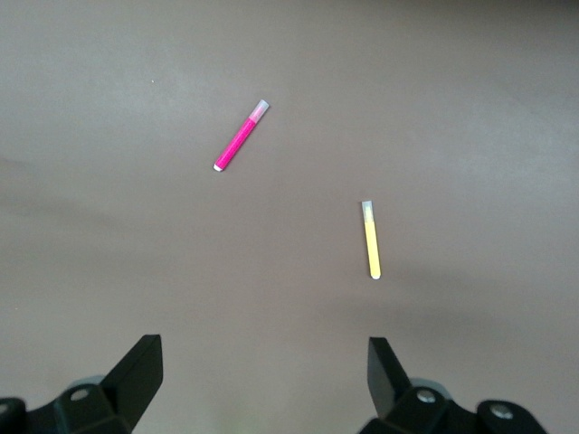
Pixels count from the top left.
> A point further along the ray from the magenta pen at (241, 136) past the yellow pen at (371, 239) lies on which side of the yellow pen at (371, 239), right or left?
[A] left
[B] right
B
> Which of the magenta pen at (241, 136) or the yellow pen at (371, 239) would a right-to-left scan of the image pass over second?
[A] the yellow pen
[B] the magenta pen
B
